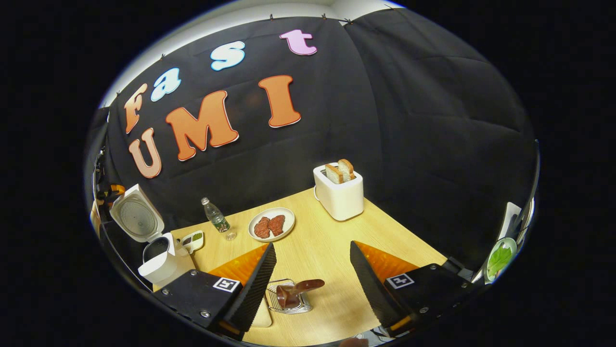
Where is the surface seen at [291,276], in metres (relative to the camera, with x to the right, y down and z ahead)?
(-0.049, 0.308, 0.338)

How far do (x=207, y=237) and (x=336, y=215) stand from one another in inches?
24.03

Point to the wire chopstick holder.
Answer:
(300,308)

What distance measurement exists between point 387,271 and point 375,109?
3.083ft

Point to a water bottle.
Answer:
(214, 219)

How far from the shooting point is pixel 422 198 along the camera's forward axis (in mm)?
663

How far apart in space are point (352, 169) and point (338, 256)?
297 mm

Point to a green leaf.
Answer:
(500, 260)

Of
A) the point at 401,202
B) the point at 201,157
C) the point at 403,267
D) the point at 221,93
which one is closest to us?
the point at 403,267

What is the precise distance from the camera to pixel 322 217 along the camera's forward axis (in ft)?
1.854

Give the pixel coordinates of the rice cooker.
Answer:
(161, 255)

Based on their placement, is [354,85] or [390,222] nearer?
[390,222]

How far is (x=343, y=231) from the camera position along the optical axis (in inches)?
18.40

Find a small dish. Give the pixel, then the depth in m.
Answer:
[192, 239], 0.543 m

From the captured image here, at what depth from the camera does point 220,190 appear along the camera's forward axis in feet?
2.381

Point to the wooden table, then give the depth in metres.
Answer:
(327, 241), 0.442 metres

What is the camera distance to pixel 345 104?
733 mm

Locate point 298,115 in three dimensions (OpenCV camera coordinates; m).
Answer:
(-0.055, -0.334, 0.702)

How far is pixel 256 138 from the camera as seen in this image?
27.10 inches

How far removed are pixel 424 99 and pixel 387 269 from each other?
30.40 inches

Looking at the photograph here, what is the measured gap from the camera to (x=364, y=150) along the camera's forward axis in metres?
0.870

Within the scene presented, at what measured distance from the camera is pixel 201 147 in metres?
0.612

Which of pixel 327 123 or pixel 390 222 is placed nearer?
pixel 390 222
